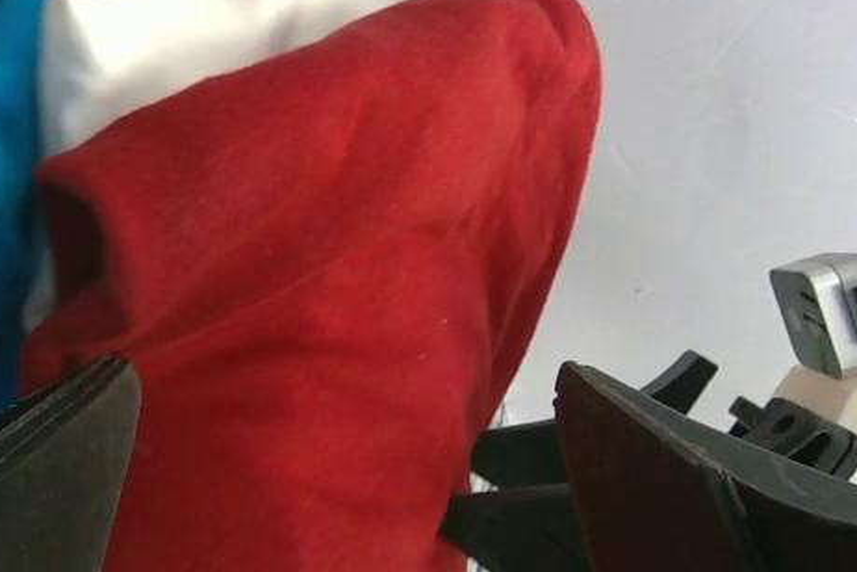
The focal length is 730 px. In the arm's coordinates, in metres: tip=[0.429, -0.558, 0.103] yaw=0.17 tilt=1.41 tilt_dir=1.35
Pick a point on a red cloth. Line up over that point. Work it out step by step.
Red cloth: pixel (314, 242)
Where the gripper would land: (238, 375)
Gap right in the image ≈ 0.000 m
Gap up in the image ≈ 0.027 m
Image right, in the arm's axes = (cos(yaw), sin(yaw)) = (cos(0.17), sin(0.17)) = (0.986, 0.169)
Image up, in the arm's axes = (-sin(yaw), cos(yaw)) = (-0.169, 0.986)
Move = gap right · image right + gap up · image up = 0.000 · (0.986, 0.169) + 0.027 · (-0.169, 0.986) = (-0.005, 0.027) m
Target = tip + move = (0.429, -0.558) + (-0.005, 0.027) = (0.424, -0.531) m
Distance to move = √((-0.005)² + 0.027²) = 0.027 m
Lined up before moving (within 0.02 m)? 0.027 ≥ 0.02, so no
